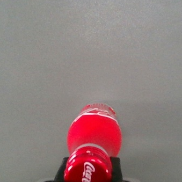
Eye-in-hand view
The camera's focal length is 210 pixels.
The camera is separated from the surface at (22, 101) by 311 millimeters.
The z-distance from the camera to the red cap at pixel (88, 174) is 117 millimeters.
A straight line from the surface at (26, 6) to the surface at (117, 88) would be 175 millimeters long.
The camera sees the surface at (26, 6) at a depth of 301 millimeters.
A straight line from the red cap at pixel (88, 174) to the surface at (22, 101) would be 219 millimeters long.
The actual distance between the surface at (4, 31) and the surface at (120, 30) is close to 166 millimeters.
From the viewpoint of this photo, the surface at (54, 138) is 311 millimeters away.
